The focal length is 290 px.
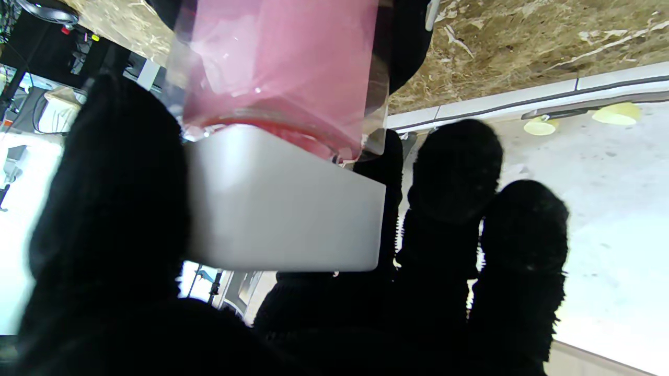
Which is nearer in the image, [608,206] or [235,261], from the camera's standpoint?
[235,261]

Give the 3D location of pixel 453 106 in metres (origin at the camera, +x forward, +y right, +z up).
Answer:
(0.543, 0.220, 0.164)

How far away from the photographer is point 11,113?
69.49 inches

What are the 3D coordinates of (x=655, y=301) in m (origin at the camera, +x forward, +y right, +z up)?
(0.254, 0.290, -0.100)

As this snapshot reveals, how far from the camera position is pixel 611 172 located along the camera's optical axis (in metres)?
0.327

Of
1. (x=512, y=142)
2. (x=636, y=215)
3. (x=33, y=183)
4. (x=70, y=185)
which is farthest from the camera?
(x=33, y=183)

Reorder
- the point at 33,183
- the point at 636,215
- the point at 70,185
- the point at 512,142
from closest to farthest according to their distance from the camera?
the point at 70,185 → the point at 636,215 → the point at 512,142 → the point at 33,183

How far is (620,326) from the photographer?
0.266 metres

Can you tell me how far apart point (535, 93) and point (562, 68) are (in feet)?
0.175

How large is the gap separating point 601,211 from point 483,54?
0.822ft

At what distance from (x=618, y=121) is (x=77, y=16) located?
919 mm

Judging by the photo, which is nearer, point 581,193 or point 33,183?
point 581,193

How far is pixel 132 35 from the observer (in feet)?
1.872

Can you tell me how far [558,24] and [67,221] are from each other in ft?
1.518

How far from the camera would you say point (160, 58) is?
63.3cm

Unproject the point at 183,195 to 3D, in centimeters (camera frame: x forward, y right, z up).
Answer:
(6.3, -3.4, -0.1)

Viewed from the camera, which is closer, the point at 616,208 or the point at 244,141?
the point at 244,141

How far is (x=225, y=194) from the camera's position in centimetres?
6.1

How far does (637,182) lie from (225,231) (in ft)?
1.399

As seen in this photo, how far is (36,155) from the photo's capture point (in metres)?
2.337

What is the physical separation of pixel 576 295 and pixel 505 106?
0.309 m

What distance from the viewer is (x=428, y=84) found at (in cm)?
50.5

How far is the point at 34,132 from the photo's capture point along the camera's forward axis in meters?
1.856
